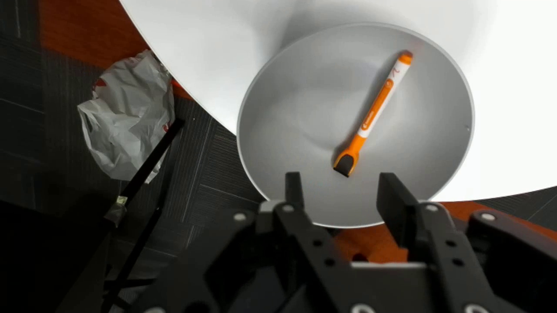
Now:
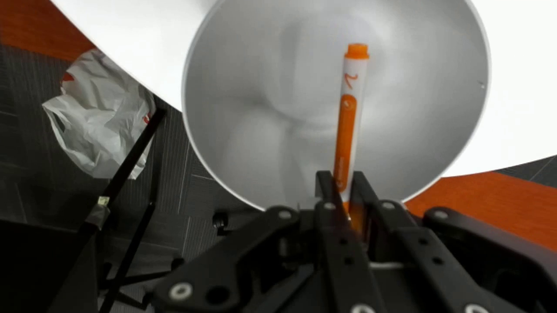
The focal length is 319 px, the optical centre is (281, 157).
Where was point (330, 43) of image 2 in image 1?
[350, 83]
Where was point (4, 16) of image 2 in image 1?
[49, 23]
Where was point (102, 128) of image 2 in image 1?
[126, 132]
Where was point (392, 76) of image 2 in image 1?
[399, 113]
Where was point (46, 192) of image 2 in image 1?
[59, 188]
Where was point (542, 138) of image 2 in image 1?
[524, 176]
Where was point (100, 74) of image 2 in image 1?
[130, 82]
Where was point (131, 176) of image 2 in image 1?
[146, 180]
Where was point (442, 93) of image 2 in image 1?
[438, 131]
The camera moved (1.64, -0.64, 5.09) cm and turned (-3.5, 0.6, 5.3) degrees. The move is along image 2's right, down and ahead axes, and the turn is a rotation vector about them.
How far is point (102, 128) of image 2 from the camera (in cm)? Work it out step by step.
In image 1: (126, 132)
Lens distortion: small
Without the rotation = (126, 132) rotated by (3.5, -0.6, -5.3) degrees = (118, 127)
Shift in x = 118 − 102 = 16 px
Pixels from centre = 118 − 281 = -163 px
Depth = (focal length × move right − pixels from centre × move ahead) ÷ shift = (319 × 1.64 − (-163) × 5.09) ÷ 16 = (523.16 − (-829.67)) ÷ 16 = 1352.83 ÷ 16 = 84.6 cm
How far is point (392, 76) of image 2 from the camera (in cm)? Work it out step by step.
In image 1: (399, 113)
Lens distortion: small
Without the rotation = (399, 113) rotated by (3.5, -0.6, -5.3) degrees = (391, 82)
Shift in y = 82 − 76 = 6 px, too small to triangulate
Estimated depth ≈ 23.2 cm
